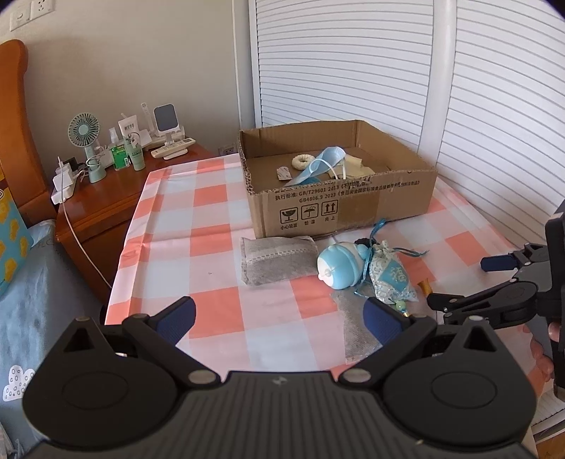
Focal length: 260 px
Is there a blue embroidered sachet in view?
Yes
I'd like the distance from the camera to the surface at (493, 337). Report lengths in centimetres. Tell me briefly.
6.3 cm or so.
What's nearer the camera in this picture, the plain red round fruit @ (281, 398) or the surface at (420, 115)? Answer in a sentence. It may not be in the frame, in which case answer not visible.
not visible
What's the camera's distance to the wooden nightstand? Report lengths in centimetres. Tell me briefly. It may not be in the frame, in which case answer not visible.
Approximately 52.5 cm.
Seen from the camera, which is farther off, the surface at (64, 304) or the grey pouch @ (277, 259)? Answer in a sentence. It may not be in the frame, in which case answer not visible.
The surface at (64, 304), it's more distant.
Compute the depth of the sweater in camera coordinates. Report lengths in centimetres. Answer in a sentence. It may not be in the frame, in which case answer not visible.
not visible
